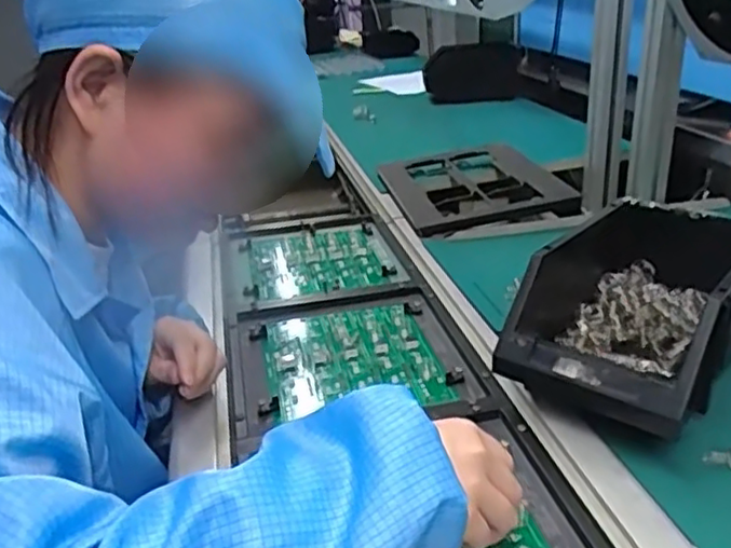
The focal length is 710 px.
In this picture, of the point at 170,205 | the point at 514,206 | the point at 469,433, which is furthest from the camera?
the point at 514,206

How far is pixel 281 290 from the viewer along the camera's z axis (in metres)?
0.849

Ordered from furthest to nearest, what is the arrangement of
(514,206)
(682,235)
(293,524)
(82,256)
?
(514,206) → (682,235) → (82,256) → (293,524)

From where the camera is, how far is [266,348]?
71.7 cm

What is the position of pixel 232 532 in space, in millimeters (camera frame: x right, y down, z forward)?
(-64, 125, 341)

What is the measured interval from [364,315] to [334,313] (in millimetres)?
35

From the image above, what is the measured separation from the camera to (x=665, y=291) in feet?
2.253

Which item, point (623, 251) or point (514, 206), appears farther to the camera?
point (514, 206)

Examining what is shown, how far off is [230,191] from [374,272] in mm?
329

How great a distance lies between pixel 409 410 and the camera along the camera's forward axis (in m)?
0.390

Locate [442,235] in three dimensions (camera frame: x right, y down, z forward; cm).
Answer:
(10.5, -5.2, 96.5)

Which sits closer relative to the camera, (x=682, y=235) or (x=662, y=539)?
(x=662, y=539)

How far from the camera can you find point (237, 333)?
0.747 meters

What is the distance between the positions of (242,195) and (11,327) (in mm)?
240

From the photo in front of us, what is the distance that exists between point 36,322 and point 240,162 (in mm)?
209

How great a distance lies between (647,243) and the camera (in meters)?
0.696

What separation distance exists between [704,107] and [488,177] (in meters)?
0.532

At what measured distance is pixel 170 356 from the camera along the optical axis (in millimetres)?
609

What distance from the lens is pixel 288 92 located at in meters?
0.508

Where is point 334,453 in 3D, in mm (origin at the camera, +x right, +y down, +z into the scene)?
(-18, 103, 406)

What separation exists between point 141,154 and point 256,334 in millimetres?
282

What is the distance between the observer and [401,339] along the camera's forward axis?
71.1 centimetres

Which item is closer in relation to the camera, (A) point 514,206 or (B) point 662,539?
(B) point 662,539
